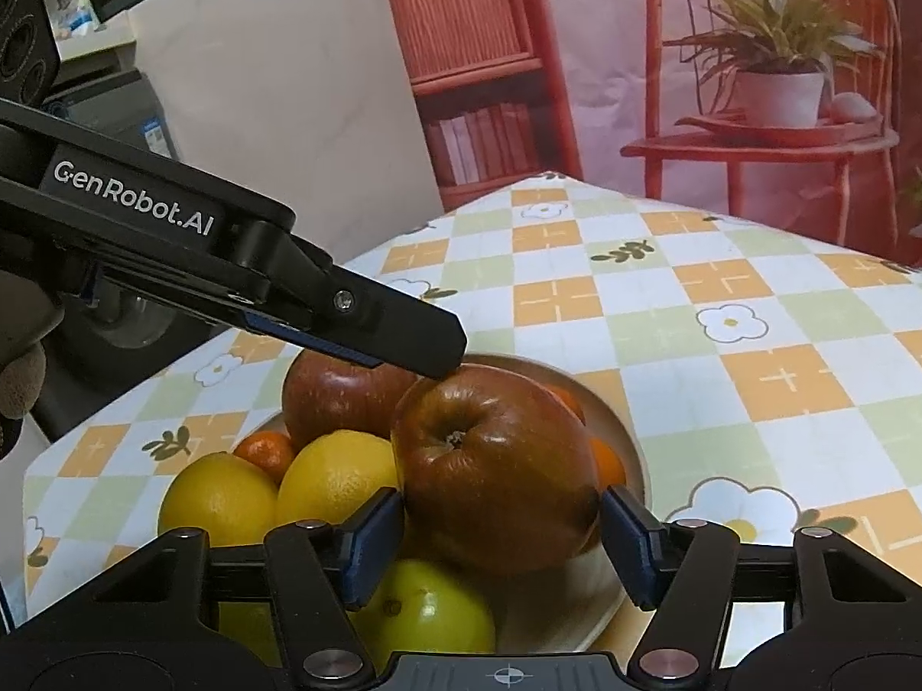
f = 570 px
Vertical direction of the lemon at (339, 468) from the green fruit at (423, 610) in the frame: up
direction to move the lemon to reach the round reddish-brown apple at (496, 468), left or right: right
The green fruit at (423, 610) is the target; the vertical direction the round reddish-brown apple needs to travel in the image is down.
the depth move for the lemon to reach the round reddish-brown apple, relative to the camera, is closer
